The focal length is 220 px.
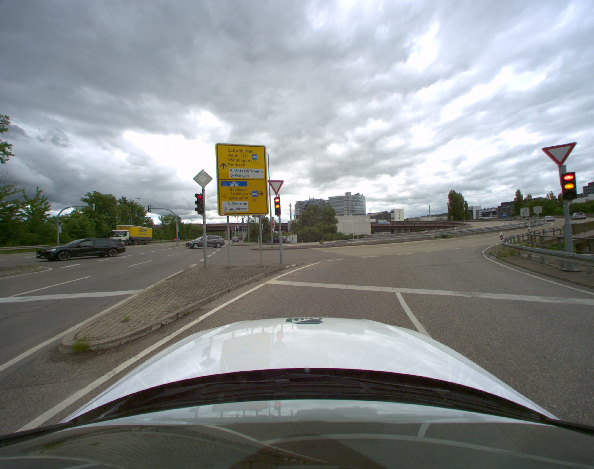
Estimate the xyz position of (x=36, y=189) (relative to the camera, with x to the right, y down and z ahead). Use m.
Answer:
(-36.29, -5.99, 30.52)

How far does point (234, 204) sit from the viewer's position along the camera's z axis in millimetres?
10099

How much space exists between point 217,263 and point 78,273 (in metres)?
5.83

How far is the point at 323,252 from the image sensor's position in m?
18.2

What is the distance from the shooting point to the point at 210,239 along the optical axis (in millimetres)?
29371

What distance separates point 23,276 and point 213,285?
9.32 meters

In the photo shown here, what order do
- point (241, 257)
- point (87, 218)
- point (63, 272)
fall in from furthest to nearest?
point (87, 218), point (241, 257), point (63, 272)

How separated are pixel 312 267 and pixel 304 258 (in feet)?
15.3

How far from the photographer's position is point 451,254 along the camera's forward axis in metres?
14.3

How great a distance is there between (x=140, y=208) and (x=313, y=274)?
64582 millimetres

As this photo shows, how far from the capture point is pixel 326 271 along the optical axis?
8.97m

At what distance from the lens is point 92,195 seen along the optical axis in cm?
4065

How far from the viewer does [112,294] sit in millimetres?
5999

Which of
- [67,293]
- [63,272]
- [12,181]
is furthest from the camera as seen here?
[12,181]

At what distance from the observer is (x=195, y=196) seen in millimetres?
9500

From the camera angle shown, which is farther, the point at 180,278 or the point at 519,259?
the point at 519,259

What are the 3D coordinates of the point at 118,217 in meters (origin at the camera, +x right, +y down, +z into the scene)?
(-40.37, -3.43, 49.05)

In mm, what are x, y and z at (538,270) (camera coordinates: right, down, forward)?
(8346, 1295, 7809)

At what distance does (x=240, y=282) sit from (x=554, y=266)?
1124 centimetres

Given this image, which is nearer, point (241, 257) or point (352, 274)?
point (352, 274)

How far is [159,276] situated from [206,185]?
4193 millimetres

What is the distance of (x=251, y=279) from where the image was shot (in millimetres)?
7047
